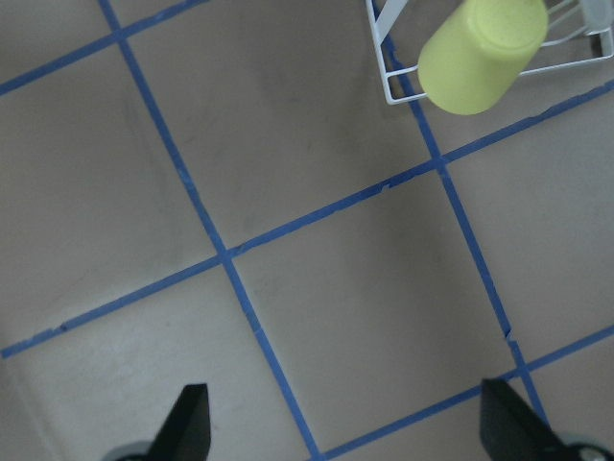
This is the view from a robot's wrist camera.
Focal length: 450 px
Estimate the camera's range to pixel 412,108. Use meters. 0.442 meters or so.
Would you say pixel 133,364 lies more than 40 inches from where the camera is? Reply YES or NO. NO.
